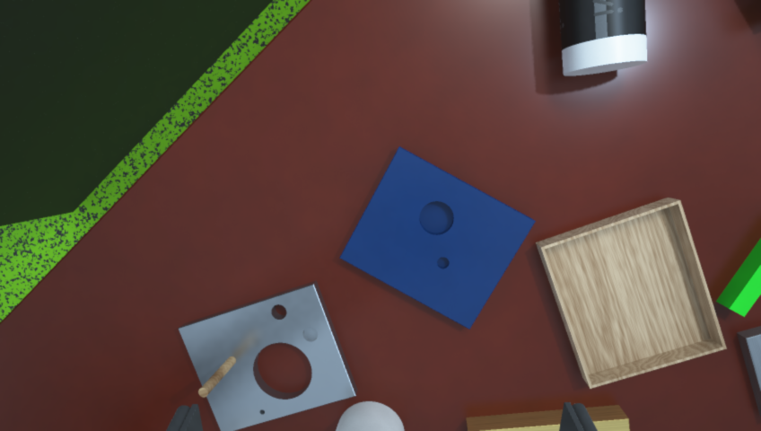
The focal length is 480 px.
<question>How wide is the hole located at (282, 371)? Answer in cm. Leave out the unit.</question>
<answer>4.7</answer>
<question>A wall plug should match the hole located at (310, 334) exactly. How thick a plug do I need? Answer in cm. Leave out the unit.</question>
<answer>1.2</answer>
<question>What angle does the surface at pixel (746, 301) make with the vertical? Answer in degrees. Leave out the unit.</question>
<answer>90</answer>
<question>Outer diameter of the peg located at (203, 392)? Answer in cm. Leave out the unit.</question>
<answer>0.7</answer>
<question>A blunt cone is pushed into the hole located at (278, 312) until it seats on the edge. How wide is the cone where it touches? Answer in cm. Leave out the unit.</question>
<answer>1.2</answer>
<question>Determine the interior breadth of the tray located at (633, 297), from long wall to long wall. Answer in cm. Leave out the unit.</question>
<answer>9.1</answer>
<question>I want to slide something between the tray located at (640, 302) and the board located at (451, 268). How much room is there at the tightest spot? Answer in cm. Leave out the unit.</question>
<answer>1.1</answer>
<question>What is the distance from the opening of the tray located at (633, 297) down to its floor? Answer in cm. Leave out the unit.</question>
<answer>1.5</answer>
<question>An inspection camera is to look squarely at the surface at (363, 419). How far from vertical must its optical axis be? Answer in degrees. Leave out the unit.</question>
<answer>89</answer>
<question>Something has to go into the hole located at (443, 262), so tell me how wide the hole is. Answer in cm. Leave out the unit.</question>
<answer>0.9</answer>
